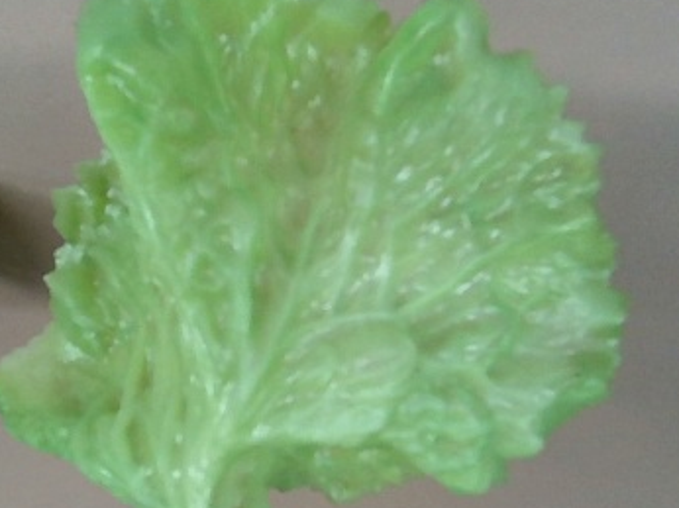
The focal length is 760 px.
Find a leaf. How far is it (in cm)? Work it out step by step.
Location: (314, 277)
Edges: (79, 21), (486, 492)
Size in the image = √((486 - 79)² + (492 - 21)²) = 622 px
True size ≈ 11.4 cm
Depth = focal length × true size / size in the image = 760 × 11.4 / 622 = 13.9 cm
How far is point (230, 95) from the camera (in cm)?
12.5
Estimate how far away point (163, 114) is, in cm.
12.4
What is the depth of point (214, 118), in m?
0.125
